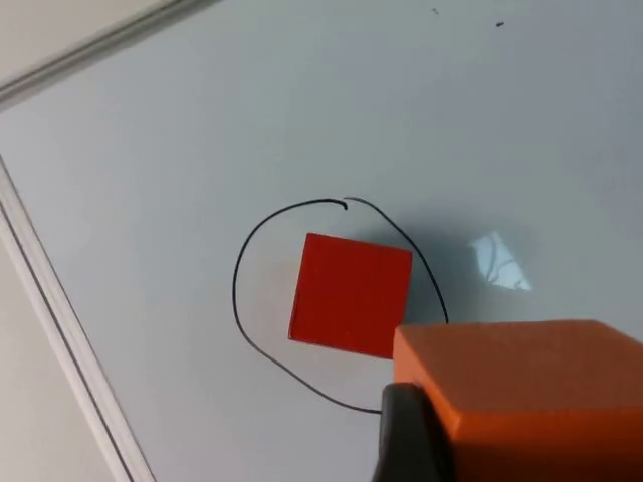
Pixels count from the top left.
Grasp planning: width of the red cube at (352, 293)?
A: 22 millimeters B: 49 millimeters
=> B: 49 millimeters
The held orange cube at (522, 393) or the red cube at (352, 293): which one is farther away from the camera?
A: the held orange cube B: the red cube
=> B: the red cube
